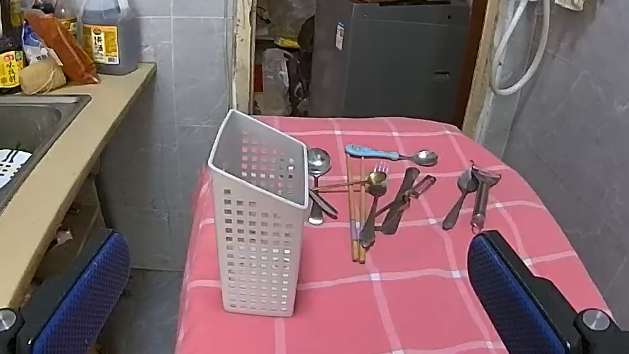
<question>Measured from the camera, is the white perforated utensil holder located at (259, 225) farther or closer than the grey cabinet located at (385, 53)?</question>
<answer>closer</answer>
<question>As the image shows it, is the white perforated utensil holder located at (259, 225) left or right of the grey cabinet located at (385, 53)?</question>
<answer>left</answer>
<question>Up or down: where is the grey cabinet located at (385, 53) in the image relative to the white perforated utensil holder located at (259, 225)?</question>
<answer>up</answer>
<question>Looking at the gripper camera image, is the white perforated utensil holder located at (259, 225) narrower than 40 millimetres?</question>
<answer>no</answer>
